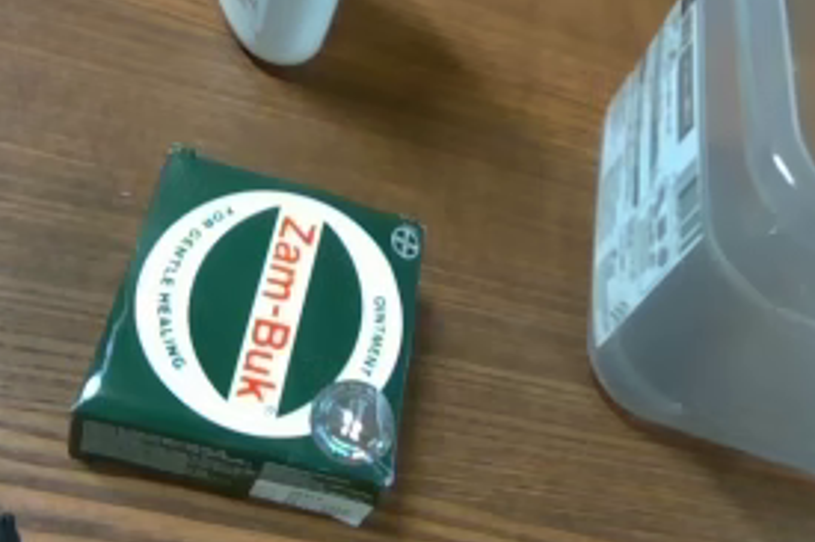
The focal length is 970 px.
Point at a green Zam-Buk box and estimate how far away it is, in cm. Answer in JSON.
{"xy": [244, 389], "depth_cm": 18.8}
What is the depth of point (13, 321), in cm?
20.4
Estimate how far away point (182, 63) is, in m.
0.26
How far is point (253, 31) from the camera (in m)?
0.26
